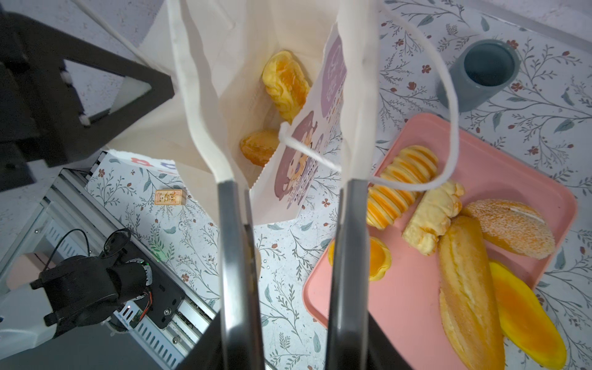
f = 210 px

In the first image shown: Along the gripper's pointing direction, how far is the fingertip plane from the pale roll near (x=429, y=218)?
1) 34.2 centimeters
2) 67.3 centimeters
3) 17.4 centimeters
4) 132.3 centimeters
3
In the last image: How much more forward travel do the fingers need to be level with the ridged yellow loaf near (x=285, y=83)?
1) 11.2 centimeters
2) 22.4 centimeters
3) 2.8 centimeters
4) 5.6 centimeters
2
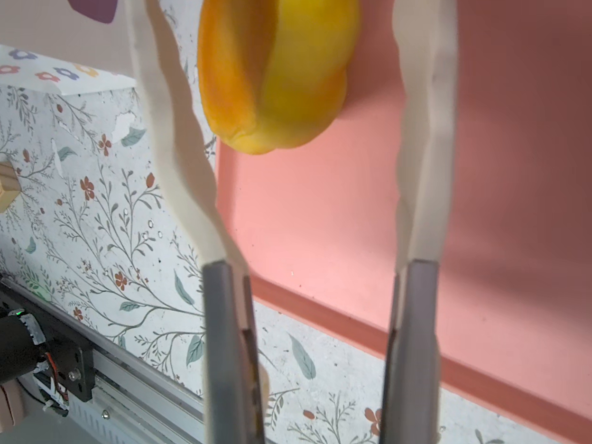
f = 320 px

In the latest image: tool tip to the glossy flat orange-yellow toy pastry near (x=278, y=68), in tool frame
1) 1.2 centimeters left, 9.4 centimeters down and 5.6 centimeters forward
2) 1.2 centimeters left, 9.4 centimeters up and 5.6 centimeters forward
2
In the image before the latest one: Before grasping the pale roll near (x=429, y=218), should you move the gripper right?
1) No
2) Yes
2
